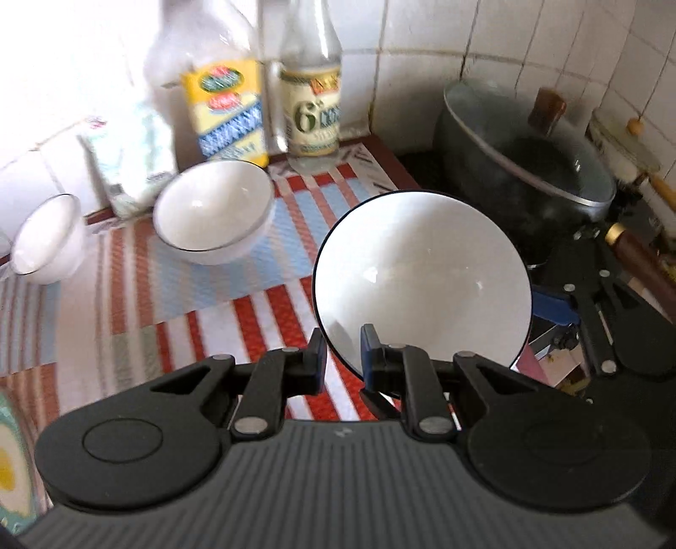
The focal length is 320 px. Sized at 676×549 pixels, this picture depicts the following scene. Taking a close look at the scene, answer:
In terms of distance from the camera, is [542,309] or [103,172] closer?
[542,309]

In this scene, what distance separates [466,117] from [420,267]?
0.755 ft

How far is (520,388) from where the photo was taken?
2.84 inches

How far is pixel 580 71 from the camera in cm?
46.2

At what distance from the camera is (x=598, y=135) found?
451 millimetres

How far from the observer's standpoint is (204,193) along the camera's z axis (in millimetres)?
298

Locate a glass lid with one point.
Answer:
(527, 168)

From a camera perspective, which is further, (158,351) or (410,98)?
(410,98)

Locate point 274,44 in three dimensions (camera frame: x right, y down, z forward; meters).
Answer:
(-0.073, -0.238, 0.282)

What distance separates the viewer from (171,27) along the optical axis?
0.712ft

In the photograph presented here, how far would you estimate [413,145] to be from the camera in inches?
19.34

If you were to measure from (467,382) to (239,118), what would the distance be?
0.296 m

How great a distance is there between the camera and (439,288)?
174 millimetres

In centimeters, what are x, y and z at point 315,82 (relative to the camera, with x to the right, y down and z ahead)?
(-2.5, -17.7, 27.8)

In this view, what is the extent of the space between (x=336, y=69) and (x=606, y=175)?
1.155ft

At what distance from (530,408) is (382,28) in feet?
1.339

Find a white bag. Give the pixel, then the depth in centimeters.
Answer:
[130,156], 27.8 centimeters

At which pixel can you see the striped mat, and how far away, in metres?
(177,312), 0.265 metres

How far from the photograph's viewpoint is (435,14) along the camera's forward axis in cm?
30.7

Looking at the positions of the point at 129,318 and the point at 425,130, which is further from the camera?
the point at 425,130
